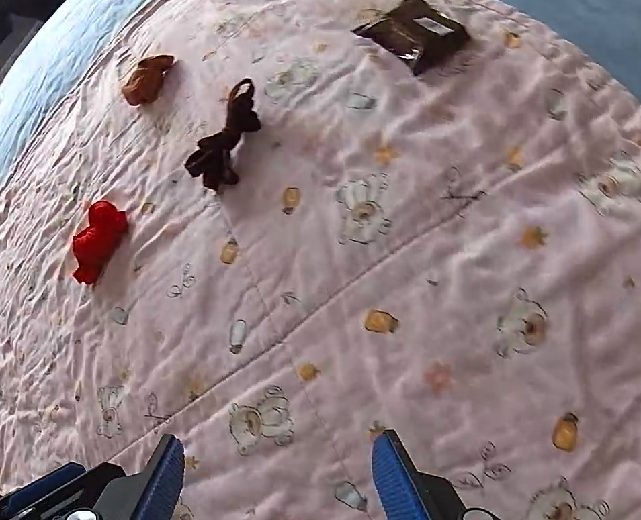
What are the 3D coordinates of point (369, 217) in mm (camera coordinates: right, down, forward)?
(36, -32, 300)

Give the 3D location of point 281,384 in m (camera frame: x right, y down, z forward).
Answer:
(-0.029, 0.093, 0.296)

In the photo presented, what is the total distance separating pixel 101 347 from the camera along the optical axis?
39.8cm

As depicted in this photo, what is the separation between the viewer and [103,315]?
1.351 feet

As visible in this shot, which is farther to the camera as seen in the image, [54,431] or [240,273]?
[54,431]

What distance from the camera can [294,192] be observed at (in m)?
0.339

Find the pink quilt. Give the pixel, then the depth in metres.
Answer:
(411,289), 0.272 metres

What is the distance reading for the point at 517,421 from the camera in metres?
0.216

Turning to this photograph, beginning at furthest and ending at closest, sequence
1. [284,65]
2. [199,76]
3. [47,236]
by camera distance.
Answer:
[47,236], [199,76], [284,65]

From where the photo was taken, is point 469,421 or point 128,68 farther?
point 128,68

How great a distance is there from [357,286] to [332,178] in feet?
0.303

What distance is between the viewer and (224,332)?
333mm

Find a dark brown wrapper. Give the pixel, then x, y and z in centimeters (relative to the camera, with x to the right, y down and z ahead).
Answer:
(413,33), at (8.2, -19.6, 30.9)

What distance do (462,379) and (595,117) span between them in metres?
0.218

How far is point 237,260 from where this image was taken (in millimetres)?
348

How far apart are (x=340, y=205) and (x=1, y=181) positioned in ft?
2.981

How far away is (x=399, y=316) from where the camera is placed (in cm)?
27.0

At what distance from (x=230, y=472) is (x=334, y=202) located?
8.97 inches

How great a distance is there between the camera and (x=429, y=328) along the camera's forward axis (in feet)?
0.848
